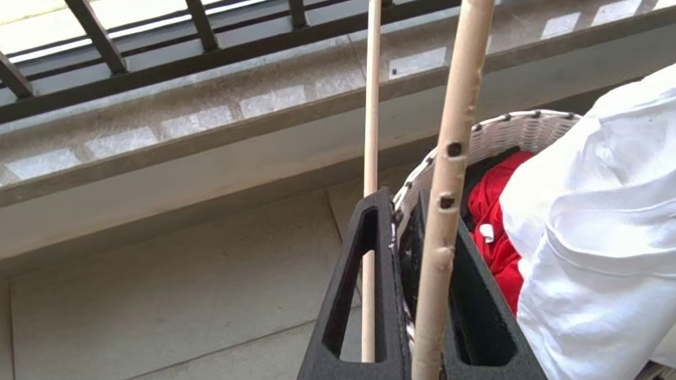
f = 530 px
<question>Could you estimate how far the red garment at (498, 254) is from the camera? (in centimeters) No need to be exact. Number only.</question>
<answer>57</answer>
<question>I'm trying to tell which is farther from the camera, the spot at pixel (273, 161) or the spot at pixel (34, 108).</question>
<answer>spot at pixel (273, 161)</answer>
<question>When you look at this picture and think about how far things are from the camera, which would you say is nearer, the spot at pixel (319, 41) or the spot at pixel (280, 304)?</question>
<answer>spot at pixel (319, 41)</answer>
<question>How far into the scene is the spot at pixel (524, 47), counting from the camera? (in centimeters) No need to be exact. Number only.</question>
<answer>78</answer>
